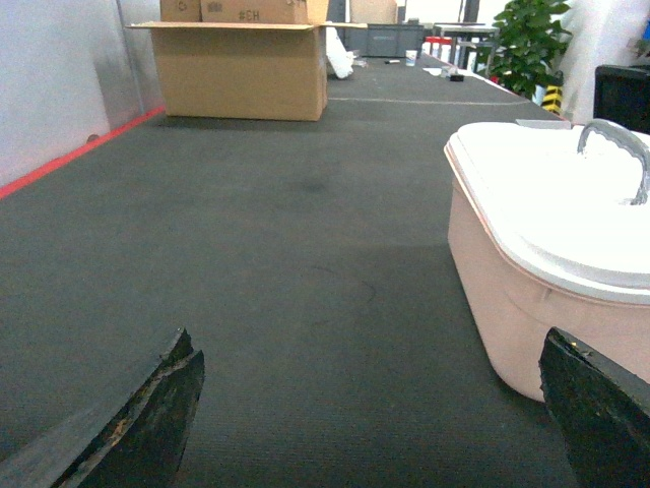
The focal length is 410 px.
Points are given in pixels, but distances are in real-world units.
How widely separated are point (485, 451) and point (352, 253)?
299mm

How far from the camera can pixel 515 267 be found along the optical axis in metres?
0.276

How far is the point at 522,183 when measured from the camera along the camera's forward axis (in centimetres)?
34.5

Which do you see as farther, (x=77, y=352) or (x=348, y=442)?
(x=77, y=352)

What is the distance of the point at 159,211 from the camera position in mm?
663

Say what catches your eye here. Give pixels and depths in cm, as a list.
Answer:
- box (528, 295): 29.1 cm

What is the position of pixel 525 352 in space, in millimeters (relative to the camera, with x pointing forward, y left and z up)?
(316, -147, -76)

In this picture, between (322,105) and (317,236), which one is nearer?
(317,236)

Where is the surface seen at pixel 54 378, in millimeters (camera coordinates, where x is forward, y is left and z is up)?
(368, 254, -113)

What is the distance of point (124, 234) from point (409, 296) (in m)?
0.420

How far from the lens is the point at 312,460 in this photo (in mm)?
310

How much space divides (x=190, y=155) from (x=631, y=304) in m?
0.863

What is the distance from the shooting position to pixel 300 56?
3.552 ft

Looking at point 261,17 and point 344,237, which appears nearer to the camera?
point 344,237

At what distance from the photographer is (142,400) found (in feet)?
0.248

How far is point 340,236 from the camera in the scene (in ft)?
1.955

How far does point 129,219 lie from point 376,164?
492 mm

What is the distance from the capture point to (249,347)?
400 mm
